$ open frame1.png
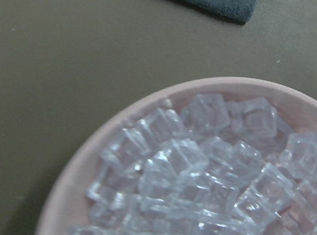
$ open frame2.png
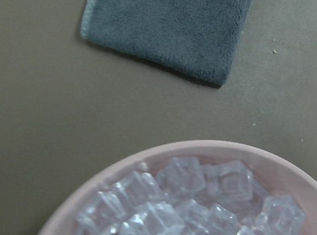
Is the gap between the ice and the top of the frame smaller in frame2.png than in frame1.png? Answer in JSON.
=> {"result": "no"}
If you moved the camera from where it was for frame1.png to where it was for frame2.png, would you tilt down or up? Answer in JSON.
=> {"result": "up"}
